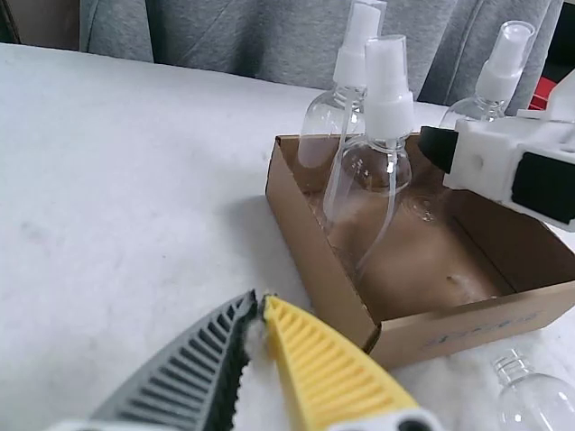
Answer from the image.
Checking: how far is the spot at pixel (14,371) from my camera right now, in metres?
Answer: about 0.192 m
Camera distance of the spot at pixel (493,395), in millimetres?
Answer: about 233 mm
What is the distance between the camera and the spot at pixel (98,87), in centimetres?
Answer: about 38.2 cm
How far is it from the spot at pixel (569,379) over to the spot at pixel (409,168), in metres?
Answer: about 0.172 m
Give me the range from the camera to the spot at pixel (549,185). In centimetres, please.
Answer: about 17.2 cm
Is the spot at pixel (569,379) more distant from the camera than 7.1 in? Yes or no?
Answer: yes
